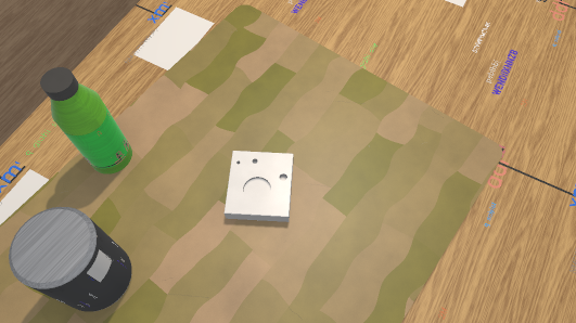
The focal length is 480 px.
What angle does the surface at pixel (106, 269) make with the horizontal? 90 degrees.
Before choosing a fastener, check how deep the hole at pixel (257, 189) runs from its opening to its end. 0.4 cm.
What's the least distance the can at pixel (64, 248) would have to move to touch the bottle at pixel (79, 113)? 8.6 cm.
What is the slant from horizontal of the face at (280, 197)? 0 degrees.
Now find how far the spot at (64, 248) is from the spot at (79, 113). 13.6 cm.
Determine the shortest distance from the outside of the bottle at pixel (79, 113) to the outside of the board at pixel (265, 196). 12.4 cm.
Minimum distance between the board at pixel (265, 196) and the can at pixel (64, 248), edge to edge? 11.1 cm.
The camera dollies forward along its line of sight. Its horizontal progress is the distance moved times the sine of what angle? 28 degrees.
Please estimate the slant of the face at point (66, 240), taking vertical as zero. 90 degrees.
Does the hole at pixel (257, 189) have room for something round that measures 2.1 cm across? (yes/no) Yes.
